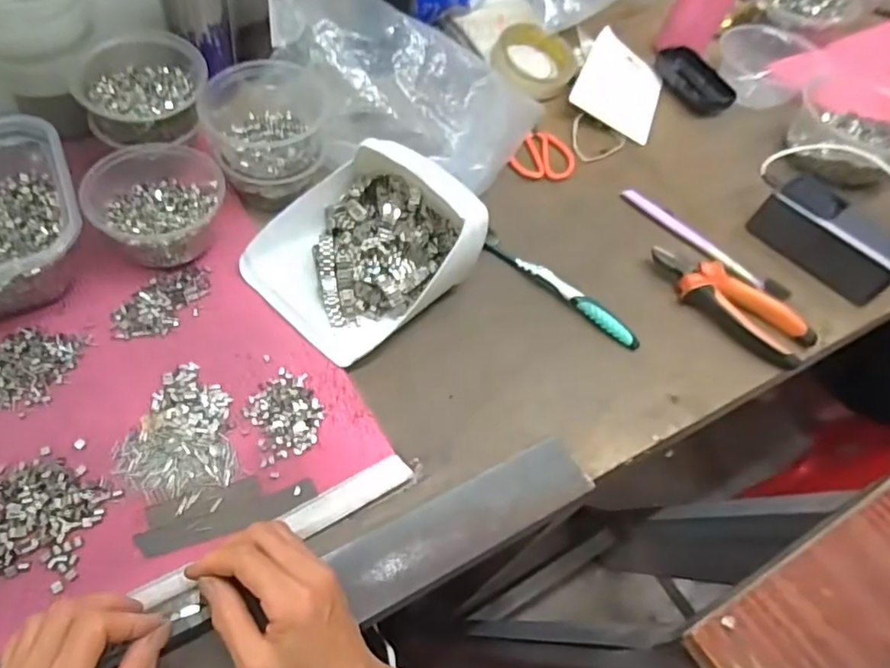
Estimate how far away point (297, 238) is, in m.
0.465
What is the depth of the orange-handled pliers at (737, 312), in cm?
53.4
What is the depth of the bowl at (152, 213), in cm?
52.8
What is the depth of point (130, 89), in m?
0.528
